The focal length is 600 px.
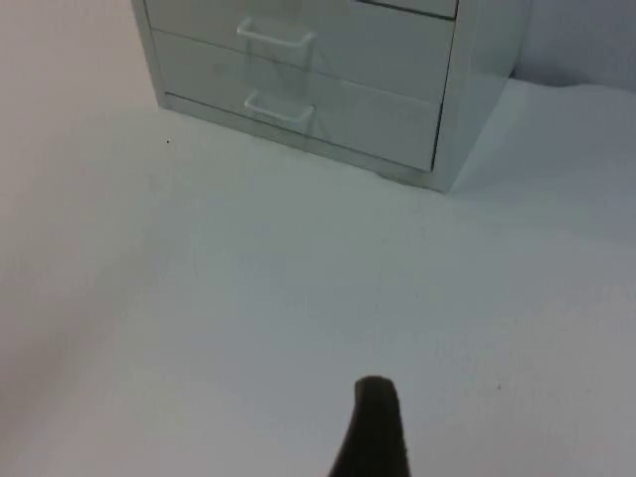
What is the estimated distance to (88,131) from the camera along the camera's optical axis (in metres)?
0.672

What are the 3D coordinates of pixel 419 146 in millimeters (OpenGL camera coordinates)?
(97, 103, -570)

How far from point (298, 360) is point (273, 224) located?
0.504 ft

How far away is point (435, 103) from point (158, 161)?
0.291 metres

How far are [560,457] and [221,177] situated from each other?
1.301 ft

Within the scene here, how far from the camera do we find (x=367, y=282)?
0.519 m

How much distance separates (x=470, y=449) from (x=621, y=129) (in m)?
0.428

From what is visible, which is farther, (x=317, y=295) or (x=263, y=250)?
(x=263, y=250)

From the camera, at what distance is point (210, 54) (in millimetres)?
610

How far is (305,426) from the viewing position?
42.8 cm

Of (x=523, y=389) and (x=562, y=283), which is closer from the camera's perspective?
(x=523, y=389)

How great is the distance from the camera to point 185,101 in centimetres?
67.6

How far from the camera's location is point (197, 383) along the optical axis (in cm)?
45.4

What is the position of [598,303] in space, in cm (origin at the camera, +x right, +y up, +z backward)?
(23.0, -3.9, -49.9)

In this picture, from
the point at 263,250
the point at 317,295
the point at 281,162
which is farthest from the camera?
the point at 281,162

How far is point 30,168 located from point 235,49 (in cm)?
24.6

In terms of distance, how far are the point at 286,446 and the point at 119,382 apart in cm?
13.7

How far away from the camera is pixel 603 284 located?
513 millimetres

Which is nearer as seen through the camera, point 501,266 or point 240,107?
point 501,266

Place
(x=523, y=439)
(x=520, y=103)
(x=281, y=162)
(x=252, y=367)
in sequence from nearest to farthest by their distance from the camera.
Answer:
(x=523, y=439), (x=252, y=367), (x=281, y=162), (x=520, y=103)

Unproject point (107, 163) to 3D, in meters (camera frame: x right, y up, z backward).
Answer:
(-0.217, 0.096, -0.634)

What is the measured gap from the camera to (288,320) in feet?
1.614

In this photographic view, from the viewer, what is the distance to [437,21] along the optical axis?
0.479 m
